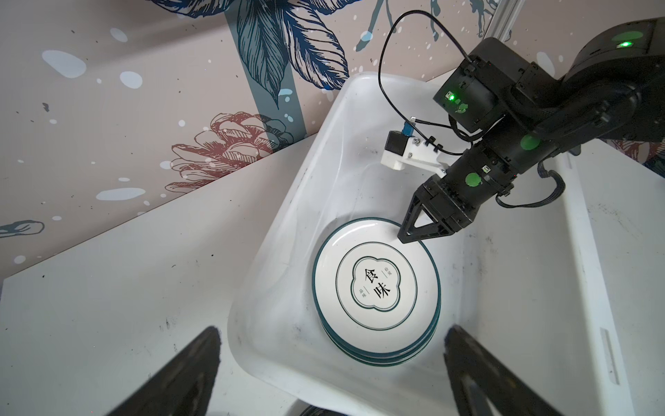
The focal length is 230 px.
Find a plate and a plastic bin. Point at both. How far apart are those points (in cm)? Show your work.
Plate: pixel (375, 276), depth ≈ 35.3 cm
Plastic bin: pixel (530, 266), depth ≈ 28.4 cm
Offset in the image plane ≈ 17.9 cm
Depth offset = 35.3 − 28.4 = 6.9 cm
Straight-line distance = √(offset in the image plane² + depth offset²) = √(17.9² + 6.9²) = 19.2 cm
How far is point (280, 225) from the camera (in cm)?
25.8
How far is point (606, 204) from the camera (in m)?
0.411
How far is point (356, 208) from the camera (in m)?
0.431
